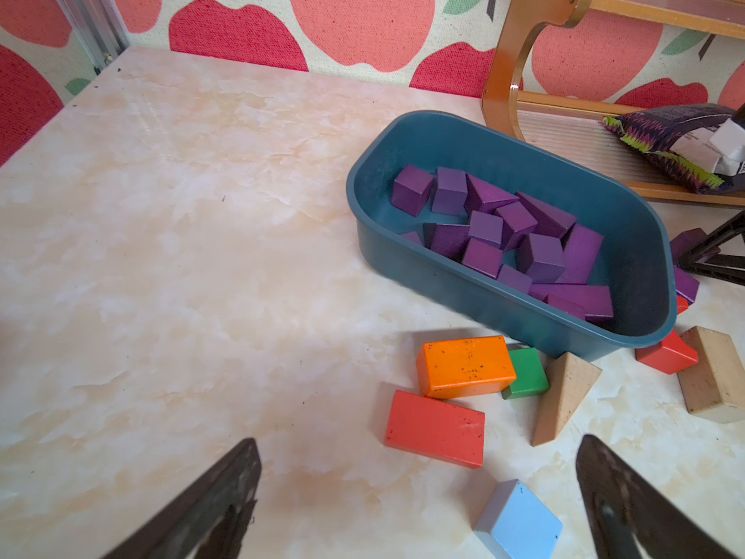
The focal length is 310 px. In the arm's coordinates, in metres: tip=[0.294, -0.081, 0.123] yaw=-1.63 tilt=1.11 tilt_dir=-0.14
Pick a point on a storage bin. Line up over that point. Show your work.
Storage bin: at (504, 310)
Where the gripper would land: (384, 484)
Offset right in the image ≈ 0.075 m
Offset up in the image ≈ 0.094 m
Image right, in the arm's axes = (cos(yaw), sin(yaw)) = (cos(-1.63), sin(-1.63)) = (-0.059, -0.998)
Image up, in the arm's axes = (-sin(yaw), cos(yaw)) = (0.998, -0.059)
Move = offset right × image right + offset up × image up = 0.075 × (-0.059, -0.998) + 0.094 × (0.998, -0.059) = (0.089, -0.080) m
Goal = tip + move = (0.294, -0.081) + (0.089, -0.080) = (0.383, -0.161) m
Length of the move = √(0.089² + (-0.080)²) = 0.120 m
Lined up before the move (within 0.02 m)? 0.120 ≥ 0.02, so no
